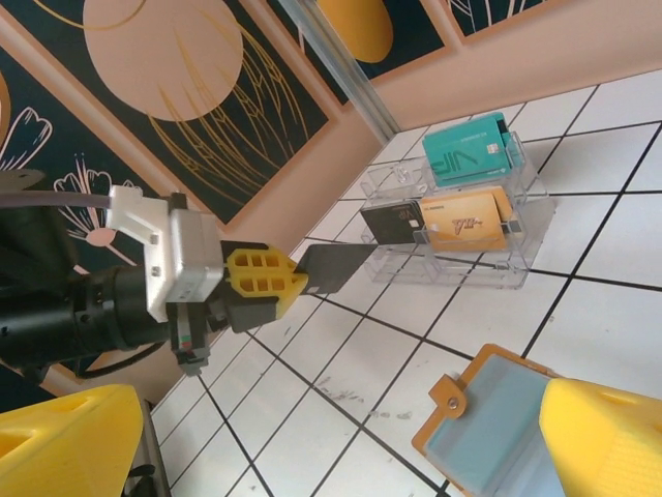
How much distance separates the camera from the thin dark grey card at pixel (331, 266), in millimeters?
I'd estimate 321 mm.
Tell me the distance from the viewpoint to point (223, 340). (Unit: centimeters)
Roughly 68.2 cm.
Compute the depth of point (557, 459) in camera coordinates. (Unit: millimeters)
Point (557, 459) sits about 87 mm away.
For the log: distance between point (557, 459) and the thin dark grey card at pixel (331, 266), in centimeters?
~24.1 cm
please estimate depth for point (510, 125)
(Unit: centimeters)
It's roughly 57.2 cm from the lens.
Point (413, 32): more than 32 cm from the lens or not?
Yep.
